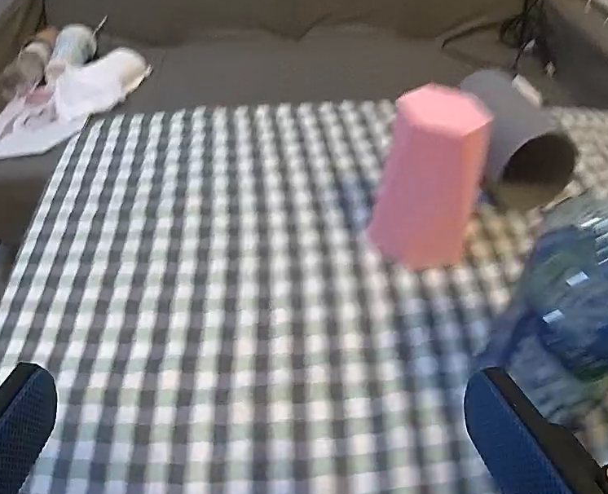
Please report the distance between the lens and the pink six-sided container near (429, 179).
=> ~0.26 m
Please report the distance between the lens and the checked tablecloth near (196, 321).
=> ~0.27 m
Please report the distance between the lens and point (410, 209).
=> ~0.28 m
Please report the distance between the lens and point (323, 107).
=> ~0.43 m
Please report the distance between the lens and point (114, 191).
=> ~0.35 m
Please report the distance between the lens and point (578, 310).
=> ~0.16 m
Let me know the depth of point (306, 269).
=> ~0.30 m
